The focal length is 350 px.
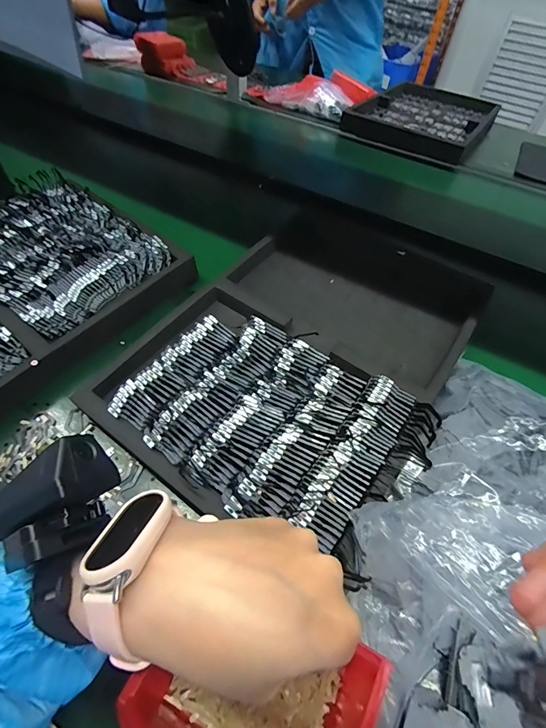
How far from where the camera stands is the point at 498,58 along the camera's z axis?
2022mm

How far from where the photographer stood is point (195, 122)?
1.061 meters

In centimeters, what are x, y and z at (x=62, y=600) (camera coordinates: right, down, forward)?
(-9.0, 10.1, 15.2)

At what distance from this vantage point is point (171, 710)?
9.68 inches

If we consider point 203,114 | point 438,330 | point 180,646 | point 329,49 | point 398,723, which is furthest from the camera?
point 329,49

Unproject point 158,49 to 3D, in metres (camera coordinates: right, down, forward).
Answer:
(-0.327, -0.903, 1.015)

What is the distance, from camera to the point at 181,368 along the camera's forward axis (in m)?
0.380

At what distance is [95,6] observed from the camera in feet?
4.046

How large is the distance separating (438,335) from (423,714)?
0.345 metres

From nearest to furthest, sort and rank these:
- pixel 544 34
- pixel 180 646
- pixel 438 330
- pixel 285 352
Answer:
pixel 180 646 → pixel 285 352 → pixel 438 330 → pixel 544 34

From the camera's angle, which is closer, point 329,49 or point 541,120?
point 329,49

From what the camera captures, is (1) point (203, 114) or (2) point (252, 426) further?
(1) point (203, 114)

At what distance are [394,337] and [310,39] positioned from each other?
4.295ft

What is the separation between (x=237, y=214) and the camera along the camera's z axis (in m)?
1.311

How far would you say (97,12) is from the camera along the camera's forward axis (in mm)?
1260

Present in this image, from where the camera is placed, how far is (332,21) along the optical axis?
119.7 centimetres

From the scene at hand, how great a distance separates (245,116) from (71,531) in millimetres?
1149

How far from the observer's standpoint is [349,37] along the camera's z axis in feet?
4.103

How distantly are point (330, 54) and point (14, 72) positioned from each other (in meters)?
1.014

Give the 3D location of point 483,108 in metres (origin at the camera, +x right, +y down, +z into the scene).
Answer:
(0.605, -0.732, 1.017)

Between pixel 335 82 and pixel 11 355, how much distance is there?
100.6 cm

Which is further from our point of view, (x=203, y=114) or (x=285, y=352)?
(x=203, y=114)

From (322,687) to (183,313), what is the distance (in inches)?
14.47
